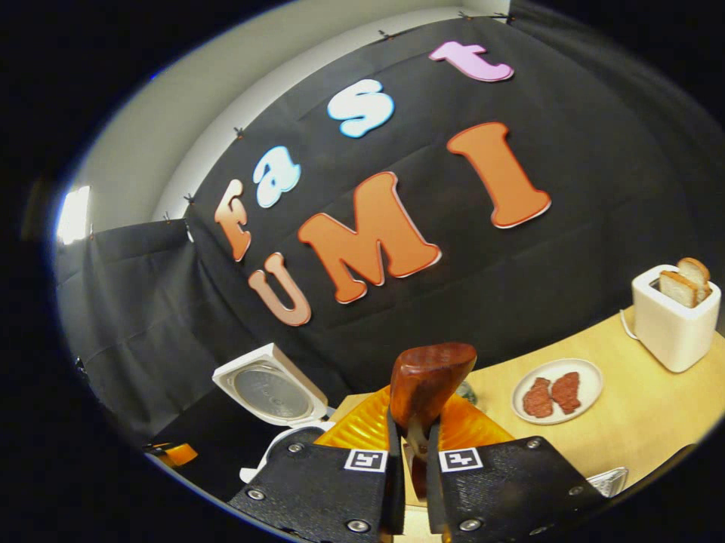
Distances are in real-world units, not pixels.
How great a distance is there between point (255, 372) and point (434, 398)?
46.8cm

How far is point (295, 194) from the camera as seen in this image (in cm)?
70.9

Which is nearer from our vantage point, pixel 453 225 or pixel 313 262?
pixel 453 225

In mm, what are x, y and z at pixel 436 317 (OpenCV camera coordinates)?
(200, 145, 626)

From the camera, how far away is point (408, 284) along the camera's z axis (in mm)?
635

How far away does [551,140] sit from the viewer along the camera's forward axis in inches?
14.41

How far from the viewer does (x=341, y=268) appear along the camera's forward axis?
71.0 cm

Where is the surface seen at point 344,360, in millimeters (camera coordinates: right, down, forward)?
(-75, 359, 821)

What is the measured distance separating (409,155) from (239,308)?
0.937 m

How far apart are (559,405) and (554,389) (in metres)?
0.050

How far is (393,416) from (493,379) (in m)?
0.568

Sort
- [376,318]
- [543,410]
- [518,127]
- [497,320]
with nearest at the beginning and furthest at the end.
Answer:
1. [543,410]
2. [518,127]
3. [497,320]
4. [376,318]

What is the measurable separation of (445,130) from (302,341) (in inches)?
35.98

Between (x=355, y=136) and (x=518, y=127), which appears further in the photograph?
(x=355, y=136)

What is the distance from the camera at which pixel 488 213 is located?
496mm

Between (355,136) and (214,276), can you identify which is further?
(214,276)

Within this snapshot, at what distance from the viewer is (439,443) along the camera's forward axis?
71 mm

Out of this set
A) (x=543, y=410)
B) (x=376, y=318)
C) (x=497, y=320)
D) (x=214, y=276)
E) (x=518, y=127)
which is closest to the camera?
(x=543, y=410)

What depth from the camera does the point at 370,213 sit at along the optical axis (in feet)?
2.044

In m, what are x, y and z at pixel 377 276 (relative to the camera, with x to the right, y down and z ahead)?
(0.042, 0.015, 0.665)

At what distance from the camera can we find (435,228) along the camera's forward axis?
562 millimetres

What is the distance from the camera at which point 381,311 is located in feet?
2.279

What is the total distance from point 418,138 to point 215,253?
3.098 feet
